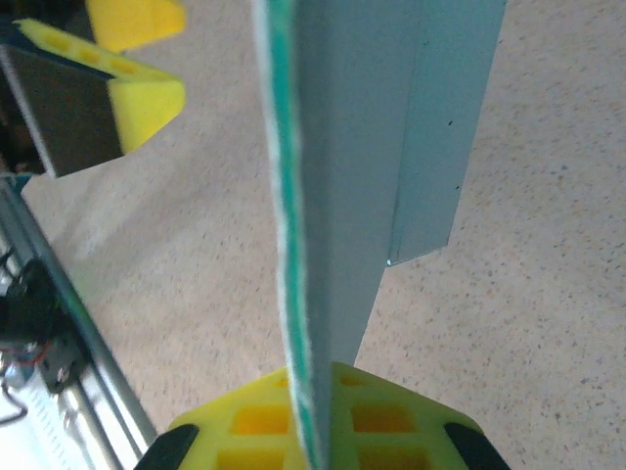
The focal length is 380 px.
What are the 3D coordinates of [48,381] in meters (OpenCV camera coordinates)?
(-0.332, 0.177, 0.472)

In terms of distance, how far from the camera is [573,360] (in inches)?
10.95

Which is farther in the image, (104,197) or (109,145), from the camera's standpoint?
(104,197)

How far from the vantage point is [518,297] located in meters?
0.302

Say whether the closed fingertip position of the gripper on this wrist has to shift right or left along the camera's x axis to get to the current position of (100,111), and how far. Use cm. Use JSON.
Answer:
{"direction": "left", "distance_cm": 8.9}

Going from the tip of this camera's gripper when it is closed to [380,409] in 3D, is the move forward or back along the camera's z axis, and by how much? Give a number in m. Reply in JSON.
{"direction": "back", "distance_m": 0.022}

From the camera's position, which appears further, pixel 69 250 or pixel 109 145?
pixel 69 250

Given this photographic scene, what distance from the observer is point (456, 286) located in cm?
32.3

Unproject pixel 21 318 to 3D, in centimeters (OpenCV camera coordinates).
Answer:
(-34.8, 9.4, 44.9)

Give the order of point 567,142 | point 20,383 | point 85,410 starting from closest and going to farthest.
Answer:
point 567,142, point 85,410, point 20,383

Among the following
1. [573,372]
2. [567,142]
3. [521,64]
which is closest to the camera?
[573,372]

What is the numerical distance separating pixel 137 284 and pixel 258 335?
184 mm

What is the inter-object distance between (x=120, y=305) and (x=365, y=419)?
470 mm

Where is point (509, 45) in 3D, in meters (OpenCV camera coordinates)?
(0.182, -0.181, 0.355)

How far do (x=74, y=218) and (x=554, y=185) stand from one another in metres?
0.589

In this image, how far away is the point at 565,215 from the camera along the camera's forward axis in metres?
0.303

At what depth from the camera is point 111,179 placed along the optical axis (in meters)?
0.533

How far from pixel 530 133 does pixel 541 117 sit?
0.016 metres

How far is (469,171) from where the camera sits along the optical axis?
0.341 metres

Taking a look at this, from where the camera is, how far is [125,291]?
471mm

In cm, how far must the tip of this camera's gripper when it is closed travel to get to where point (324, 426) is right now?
3.1

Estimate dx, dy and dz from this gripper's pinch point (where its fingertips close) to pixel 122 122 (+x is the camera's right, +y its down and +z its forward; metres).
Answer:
(-0.082, -0.084, 0.068)

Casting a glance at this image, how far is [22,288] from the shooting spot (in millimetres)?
530

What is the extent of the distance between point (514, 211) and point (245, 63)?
1.195ft

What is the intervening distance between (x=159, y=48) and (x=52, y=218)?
30.0 cm

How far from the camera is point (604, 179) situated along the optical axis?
11.73 inches

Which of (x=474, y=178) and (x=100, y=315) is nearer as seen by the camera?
(x=474, y=178)
